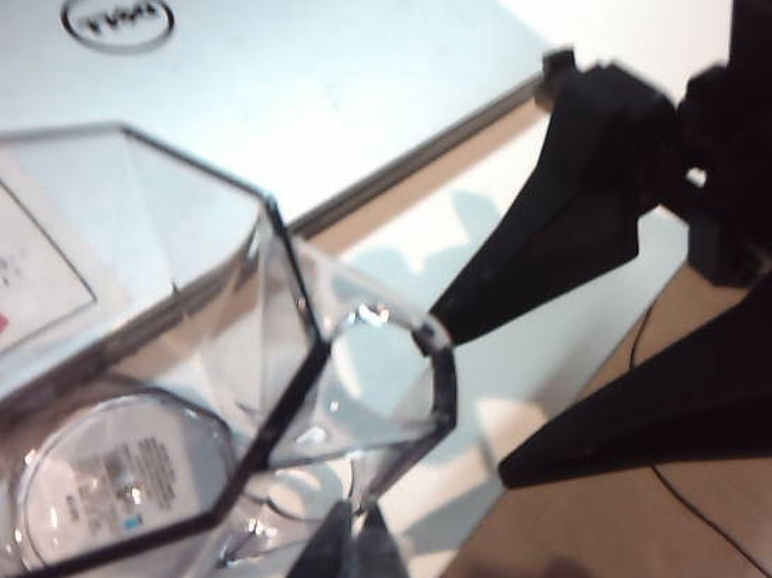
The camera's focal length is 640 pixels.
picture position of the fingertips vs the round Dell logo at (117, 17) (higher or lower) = lower
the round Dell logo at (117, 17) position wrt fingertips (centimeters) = left: 10.9, up: 4.2 and forward: 19.9
